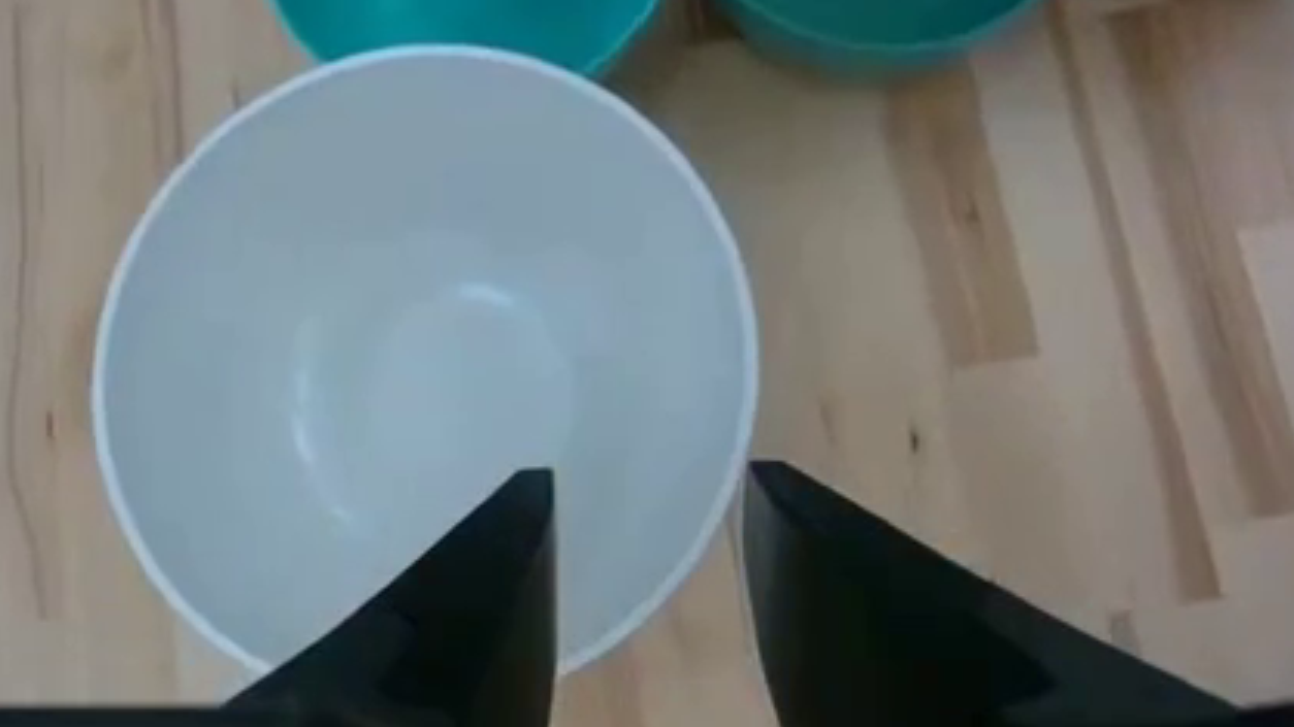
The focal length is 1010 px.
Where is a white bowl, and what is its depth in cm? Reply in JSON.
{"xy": [428, 307], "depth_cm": 29.8}
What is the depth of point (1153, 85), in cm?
41.1
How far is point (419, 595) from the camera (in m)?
0.074
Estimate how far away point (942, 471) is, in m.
0.386
